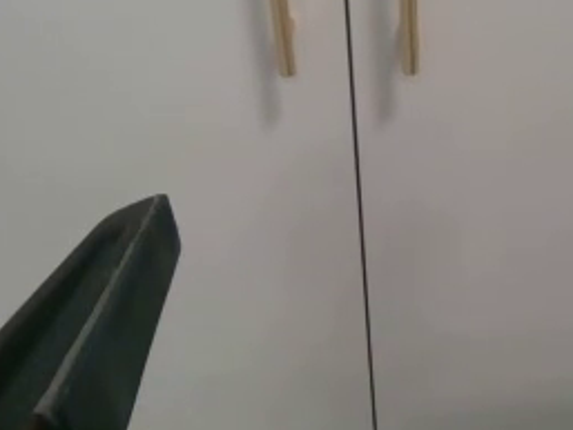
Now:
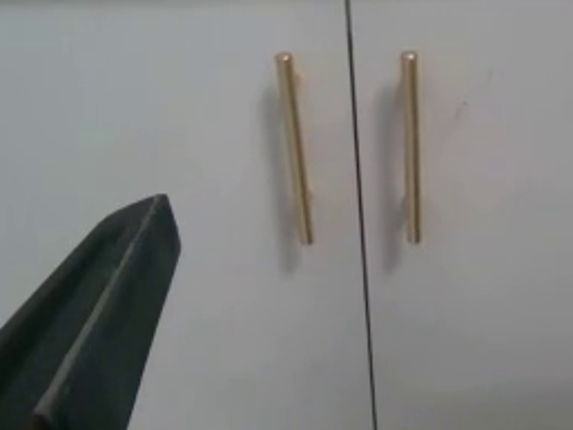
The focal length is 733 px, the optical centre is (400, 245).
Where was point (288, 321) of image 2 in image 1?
[270, 186]
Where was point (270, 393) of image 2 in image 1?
[251, 277]
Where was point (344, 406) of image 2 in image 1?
[333, 295]
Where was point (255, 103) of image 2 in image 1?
out of view
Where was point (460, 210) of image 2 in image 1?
[462, 43]
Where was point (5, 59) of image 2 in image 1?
out of view
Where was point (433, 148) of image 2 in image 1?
out of view
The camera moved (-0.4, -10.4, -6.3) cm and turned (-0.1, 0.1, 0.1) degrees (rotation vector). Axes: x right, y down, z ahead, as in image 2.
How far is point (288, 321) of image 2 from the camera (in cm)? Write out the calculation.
Same point in image 1: (270, 186)
Lens distortion: small
Without the rotation = (270, 186) rotated by (0.1, -0.1, -0.1) degrees = (269, 185)
Disparity in y = 185 − 321 = -136 px
Pixels from centre = 185 − 245 = -60 px
Depth = (focal length × move down − pixels from centre × move ahead) ÷ disparity = (733 × (-10.4) − (-60) × (-6.3)) ÷ (-136) = (-7623.2 − 378) ÷ (-136) = -8001.2 ÷ (-136) = 58.8 cm
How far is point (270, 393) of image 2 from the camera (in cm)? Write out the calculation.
Same point in image 1: (251, 277)
Lens distortion: small
Without the rotation = (251, 277) rotated by (0.1, -0.1, -0.1) degrees = (250, 276)
Disparity in y = 276 − 393 = -117 px
Pixels from centre = 276 − 245 = 31 px
Depth = (focal length × move down − pixels from centre × move ahead) ÷ disparity = (733 × (-10.4) − 31 × (-6.3)) ÷ (-117) = (-7623.2 − (-195.3)) ÷ (-117) = -7427.9 ÷ (-117) = 63.5 cm
